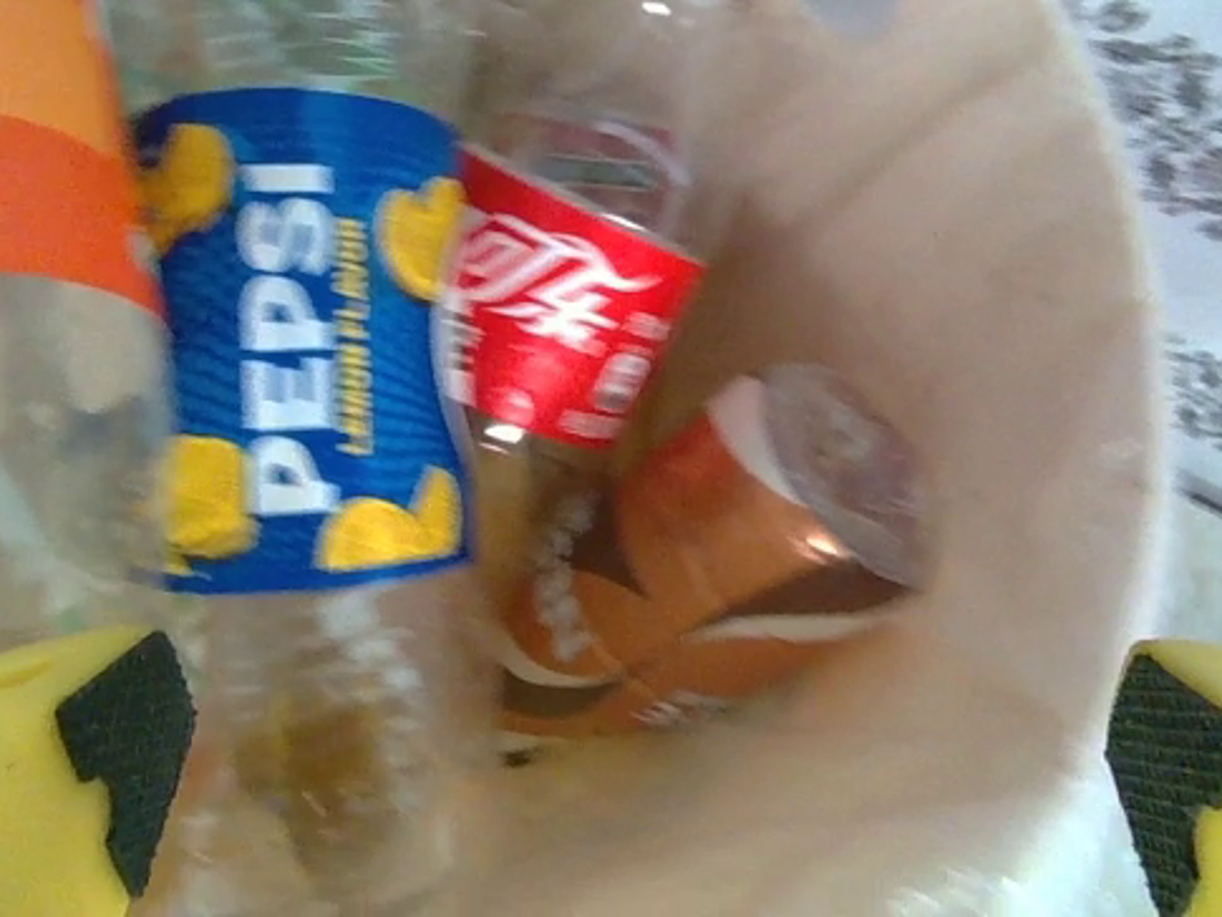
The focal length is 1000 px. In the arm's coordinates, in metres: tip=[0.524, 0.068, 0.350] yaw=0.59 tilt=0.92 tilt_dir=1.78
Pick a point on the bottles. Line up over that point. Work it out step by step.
Bottles: at (303, 364)
Going straight down, the gripper lands at: (431, 692)
Gap right in the image: about -0.028 m
Gap up in the image: about 0.046 m
Image right, in the arm's axes = (cos(yaw), sin(yaw)) = (cos(0.59), sin(0.59)) = (0.831, 0.556)
Image up, in the arm's axes = (-sin(yaw), cos(yaw)) = (-0.556, 0.831)
Move = gap right * image right + gap up * image up = -0.028 * (0.831, 0.556) + 0.046 * (-0.556, 0.831) = (-0.049, 0.023) m
Goal = tip + move = (0.524, 0.068) + (-0.049, 0.023) = (0.475, 0.091) m
Distance to move = sqrt((-0.049)^2 + 0.023^2) = 0.054 m
Lined up before the move (within 0.02 m)? 0.054 >= 0.02, so no
